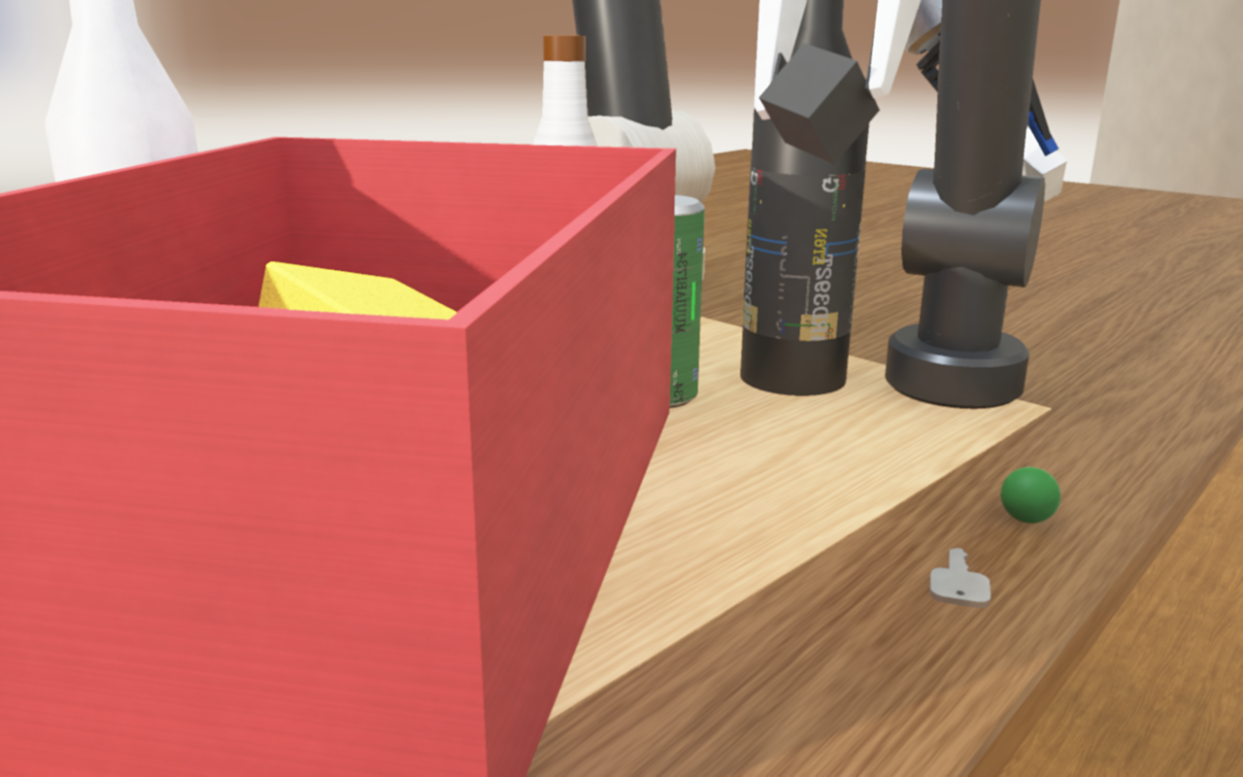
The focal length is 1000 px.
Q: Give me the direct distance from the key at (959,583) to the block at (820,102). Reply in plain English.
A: ~24.6 centimetres
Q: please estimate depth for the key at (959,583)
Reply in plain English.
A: Around 45.4 centimetres.
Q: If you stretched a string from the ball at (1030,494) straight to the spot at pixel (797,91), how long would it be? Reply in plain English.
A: That's roughly 27.8 centimetres.
